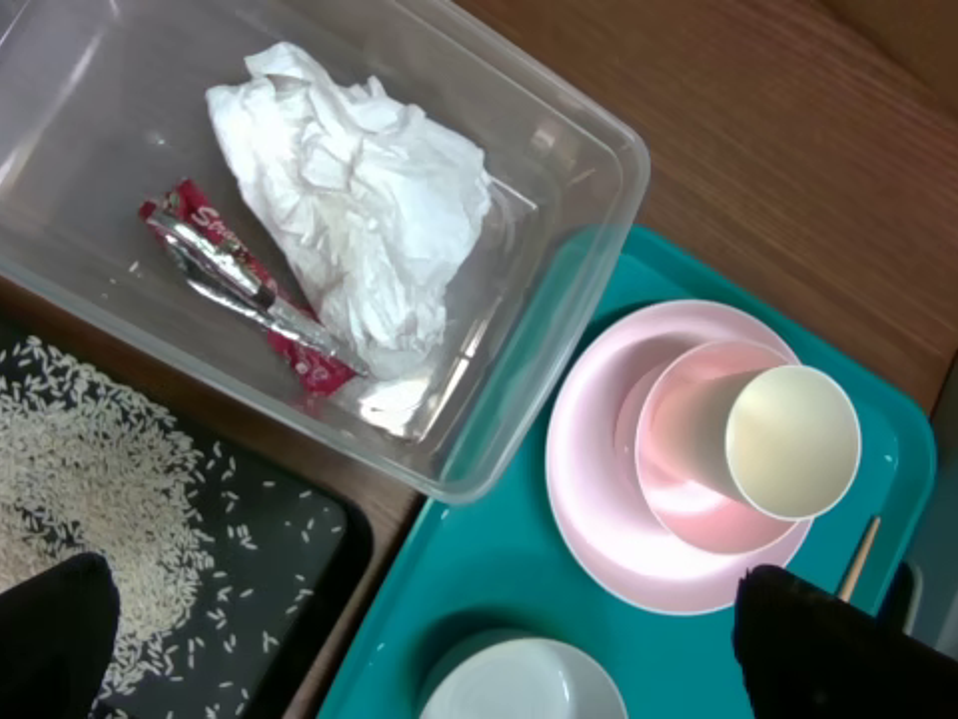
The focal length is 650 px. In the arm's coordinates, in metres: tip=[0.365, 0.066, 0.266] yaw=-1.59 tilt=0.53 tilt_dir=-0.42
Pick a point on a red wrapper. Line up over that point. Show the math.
Red wrapper: at (322, 372)
Spot straight below the gripper: (332, 453)
Error right in the image ≈ 0.000 m
Error up in the image ≈ 0.034 m
Image right, in the arm's axes = (cos(yaw), sin(yaw)) = (cos(-1.59), sin(-1.59)) = (-0.019, -1.000)
Image up, in the arm's axes = (-sin(yaw), cos(yaw)) = (1.000, -0.019)
Move = error right * image right + error up * image up = 0.000 * (-0.019, -1.000) + 0.034 * (1.000, -0.019) = (0.034, -0.001) m
New position = tip + move = (0.365, 0.066) + (0.034, -0.001) = (0.399, 0.065) m
Distance to move = sqrt(0.034^2 + (-0.001)^2) = 0.034 m
Lined up before the move (within 0.02 m)? 0.034 >= 0.02, so no
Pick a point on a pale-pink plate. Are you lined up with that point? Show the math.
Pale-pink plate: at (669, 578)
Spot straight below the gripper: (332, 453)
Error right in the image ≈ 0.212 m
Error up in the image ≈ -0.088 m
Image right, in the arm's axes = (cos(yaw), sin(yaw)) = (cos(-1.59), sin(-1.59)) = (-0.019, -1.000)
Image up, in the arm's axes = (-sin(yaw), cos(yaw)) = (1.000, -0.019)
Move = error right * image right + error up * image up = 0.212 * (-0.019, -1.000) + (-0.088) * (1.000, -0.019) = (-0.092, -0.210) m
New position = tip + move = (0.365, 0.066) + (-0.092, -0.210) = (0.273, -0.144) m
Distance to move = sqrt((-0.092)^2 + (-0.210)^2) = 0.229 m
Lined up (within 0.02 m)? 0.229 >= 0.02, so no
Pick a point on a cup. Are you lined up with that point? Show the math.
Cup: at (757, 436)
Spot straight below the gripper: (332, 453)
Error right in the image ≈ 0.213 m
Error up in the image ≈ 0.005 m
Image right, in the arm's axes = (cos(yaw), sin(yaw)) = (cos(-1.59), sin(-1.59)) = (-0.019, -1.000)
Image up, in the arm's axes = (-sin(yaw), cos(yaw)) = (1.000, -0.019)
Move = error right * image right + error up * image up = 0.213 * (-0.019, -1.000) + 0.005 * (1.000, -0.019) = (0.001, -0.213) m
New position = tip + move = (0.365, 0.066) + (0.001, -0.213) = (0.366, -0.147) m
Distance to move = sqrt(0.001^2 + (-0.213)^2) = 0.213 m
Lined up (within 0.02 m)? 0.213 >= 0.02, so no
